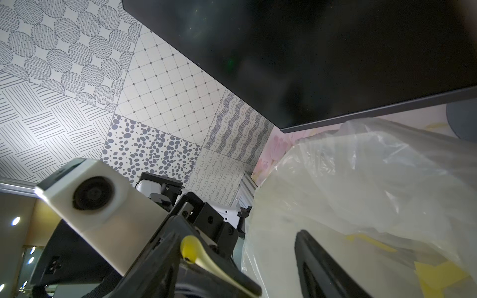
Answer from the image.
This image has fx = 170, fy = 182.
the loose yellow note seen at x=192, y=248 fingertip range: 2.7cm
